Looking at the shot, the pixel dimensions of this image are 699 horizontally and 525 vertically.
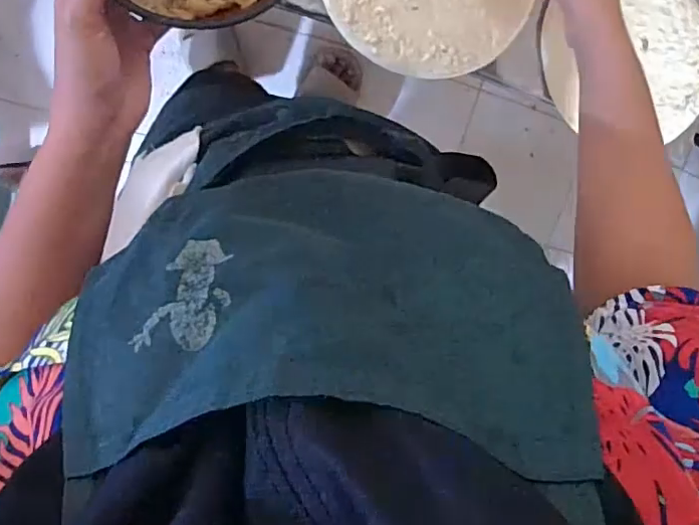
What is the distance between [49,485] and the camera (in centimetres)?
17.0

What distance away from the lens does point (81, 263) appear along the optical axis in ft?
1.129

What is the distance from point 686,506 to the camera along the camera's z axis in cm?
16.7

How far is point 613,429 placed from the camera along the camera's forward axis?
7.91 inches

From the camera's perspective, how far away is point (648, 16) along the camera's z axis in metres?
0.534

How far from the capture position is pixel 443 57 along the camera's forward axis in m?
0.544

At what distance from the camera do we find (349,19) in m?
0.524

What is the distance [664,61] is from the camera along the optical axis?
54.8 cm
